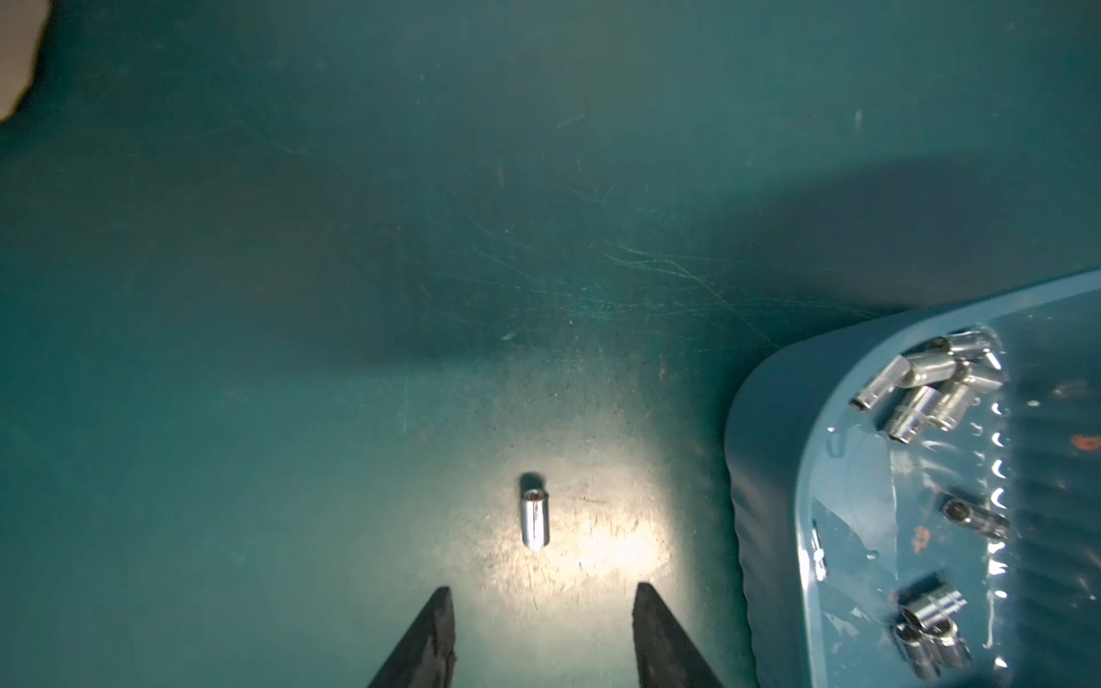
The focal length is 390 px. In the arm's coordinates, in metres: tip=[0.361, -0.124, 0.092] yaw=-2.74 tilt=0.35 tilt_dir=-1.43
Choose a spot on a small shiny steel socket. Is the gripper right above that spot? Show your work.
Small shiny steel socket: at (533, 500)
Going straight down, the gripper lands at: (530, 453)
Offset right in the picture: about 0.001 m
Offset up in the picture: about -0.018 m
Picture right, in the arm's axes = (cos(yaw), sin(yaw)) = (cos(-2.74), sin(-2.74)) = (-0.920, -0.391)
Picture up, in the arm's axes = (-sin(yaw), cos(yaw)) = (0.391, -0.920)
Move = offset right * picture right + offset up * picture up = 0.001 * (-0.920, -0.391) + (-0.018) * (0.391, -0.920) = (-0.008, 0.016) m
New position = tip + move = (0.361, -0.124) + (-0.008, 0.016) = (0.353, -0.108) m
Distance to move = sqrt((-0.008)^2 + 0.016^2) = 0.018 m
Lined up (within 0.02 m)? 0.018 < 0.02, so yes
